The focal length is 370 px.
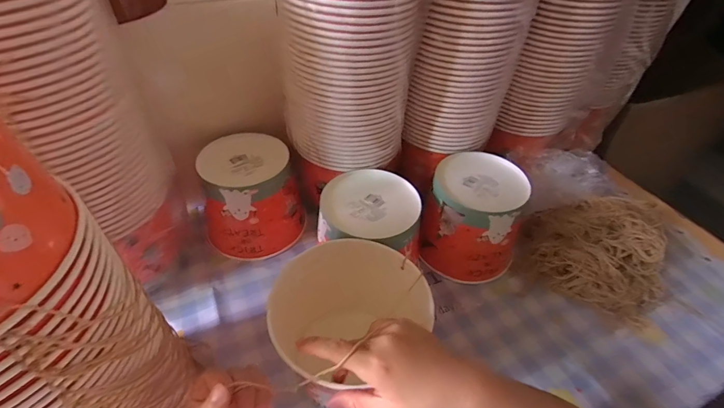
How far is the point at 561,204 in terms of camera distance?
23.31 inches

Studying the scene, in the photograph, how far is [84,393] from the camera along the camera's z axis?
23.6 cm

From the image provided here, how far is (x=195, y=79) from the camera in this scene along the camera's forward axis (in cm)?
53.1

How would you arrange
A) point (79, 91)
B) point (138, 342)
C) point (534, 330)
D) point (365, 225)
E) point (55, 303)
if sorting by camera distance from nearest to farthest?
point (55, 303) < point (138, 342) < point (79, 91) < point (365, 225) < point (534, 330)

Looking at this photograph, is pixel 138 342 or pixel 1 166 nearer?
pixel 1 166

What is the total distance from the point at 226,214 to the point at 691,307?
70.3 cm

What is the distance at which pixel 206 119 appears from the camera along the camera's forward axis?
0.555m

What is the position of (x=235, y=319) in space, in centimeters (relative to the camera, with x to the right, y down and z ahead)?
(-17.1, 15.6, 49.6)

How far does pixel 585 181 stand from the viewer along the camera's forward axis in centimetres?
61.3

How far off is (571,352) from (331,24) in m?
0.504

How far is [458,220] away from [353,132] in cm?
18.4

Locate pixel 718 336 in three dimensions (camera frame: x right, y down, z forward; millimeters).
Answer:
(509, 189, 523)

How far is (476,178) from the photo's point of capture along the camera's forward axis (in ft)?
1.743

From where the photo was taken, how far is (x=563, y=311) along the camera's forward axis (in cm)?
52.7

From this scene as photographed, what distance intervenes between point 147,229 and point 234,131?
206mm

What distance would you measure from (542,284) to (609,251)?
108mm

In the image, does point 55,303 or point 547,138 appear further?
point 547,138

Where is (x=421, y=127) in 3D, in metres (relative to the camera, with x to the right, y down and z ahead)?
(0.089, -0.114, 0.549)

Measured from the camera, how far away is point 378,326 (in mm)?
336

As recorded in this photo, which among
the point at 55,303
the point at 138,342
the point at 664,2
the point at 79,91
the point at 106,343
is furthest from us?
the point at 664,2

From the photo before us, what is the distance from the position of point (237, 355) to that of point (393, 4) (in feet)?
1.462

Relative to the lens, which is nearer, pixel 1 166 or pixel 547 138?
pixel 1 166

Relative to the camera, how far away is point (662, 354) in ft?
1.626
